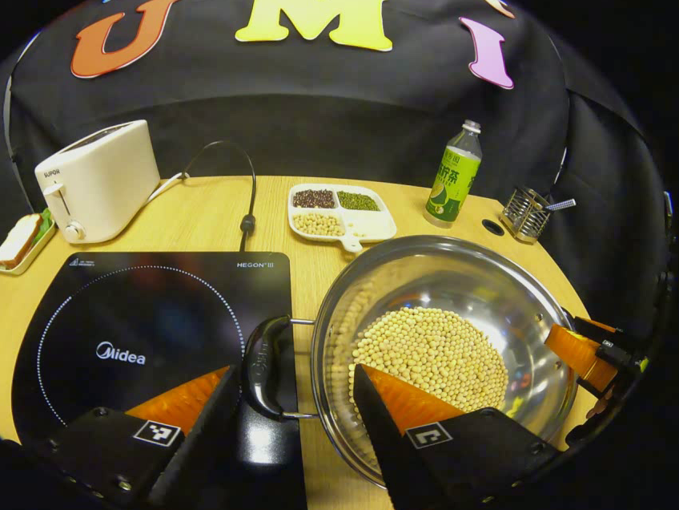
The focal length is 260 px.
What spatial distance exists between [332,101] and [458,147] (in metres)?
0.300

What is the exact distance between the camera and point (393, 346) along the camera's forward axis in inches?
7.75

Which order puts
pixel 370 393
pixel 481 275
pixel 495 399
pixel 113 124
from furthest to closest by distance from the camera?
pixel 113 124, pixel 481 275, pixel 495 399, pixel 370 393

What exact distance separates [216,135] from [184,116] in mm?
94

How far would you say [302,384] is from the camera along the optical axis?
16.2cm

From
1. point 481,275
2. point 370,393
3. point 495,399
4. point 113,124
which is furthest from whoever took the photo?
point 113,124

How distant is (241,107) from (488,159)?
57.8cm

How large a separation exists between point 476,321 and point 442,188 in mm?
233

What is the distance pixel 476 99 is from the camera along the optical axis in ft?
1.494

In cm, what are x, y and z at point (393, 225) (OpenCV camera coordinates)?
(7.6, -4.6, 34.9)

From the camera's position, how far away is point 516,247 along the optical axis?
0.401 metres

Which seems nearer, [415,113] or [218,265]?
[218,265]

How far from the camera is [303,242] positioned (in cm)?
30.8

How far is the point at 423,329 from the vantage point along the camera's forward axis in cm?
21.7

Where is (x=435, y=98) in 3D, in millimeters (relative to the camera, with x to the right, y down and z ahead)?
(234, -400, 448)

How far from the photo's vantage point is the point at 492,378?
184 millimetres

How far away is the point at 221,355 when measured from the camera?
149 millimetres

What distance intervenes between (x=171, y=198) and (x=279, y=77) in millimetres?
355

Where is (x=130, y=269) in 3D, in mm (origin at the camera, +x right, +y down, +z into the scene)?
(-198, 14, 185)

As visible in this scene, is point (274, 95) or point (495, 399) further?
point (274, 95)

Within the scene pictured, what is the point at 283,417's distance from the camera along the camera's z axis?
0.121 m

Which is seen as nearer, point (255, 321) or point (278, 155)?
point (255, 321)

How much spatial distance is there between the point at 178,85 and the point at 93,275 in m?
0.474
